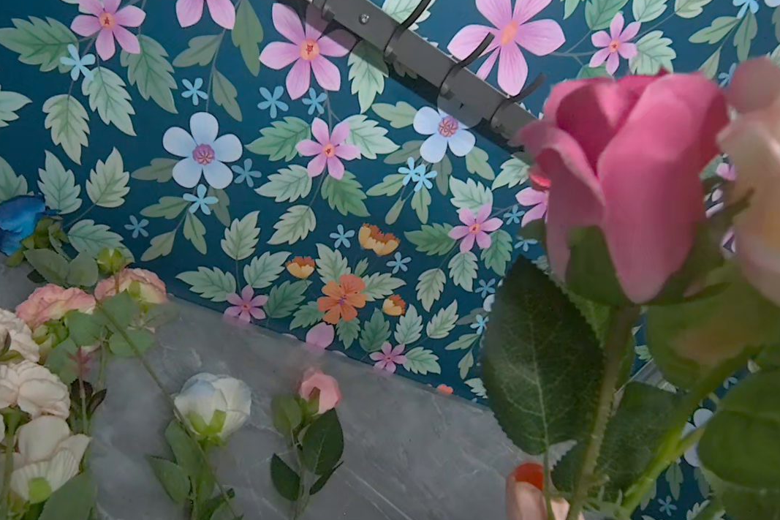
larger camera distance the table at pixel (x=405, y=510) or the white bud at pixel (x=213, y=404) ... table
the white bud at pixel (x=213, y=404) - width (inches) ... 2.6
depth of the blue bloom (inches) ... 19.6
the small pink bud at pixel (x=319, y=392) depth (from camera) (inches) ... 22.8
